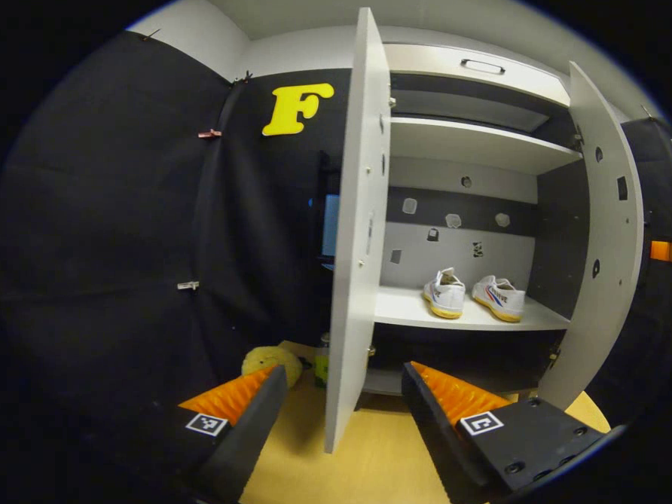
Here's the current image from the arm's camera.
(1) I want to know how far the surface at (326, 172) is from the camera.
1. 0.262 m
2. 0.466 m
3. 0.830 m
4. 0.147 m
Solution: 3
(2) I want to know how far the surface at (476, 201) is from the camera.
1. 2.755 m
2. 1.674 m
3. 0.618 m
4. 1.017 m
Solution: 3
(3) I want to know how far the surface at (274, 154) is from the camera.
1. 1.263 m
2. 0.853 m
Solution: 2
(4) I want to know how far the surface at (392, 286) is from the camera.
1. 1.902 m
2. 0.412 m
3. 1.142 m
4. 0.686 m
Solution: 4
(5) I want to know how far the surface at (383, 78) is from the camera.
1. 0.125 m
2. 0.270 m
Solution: 2
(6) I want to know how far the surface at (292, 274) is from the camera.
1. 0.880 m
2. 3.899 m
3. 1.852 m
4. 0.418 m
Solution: 1
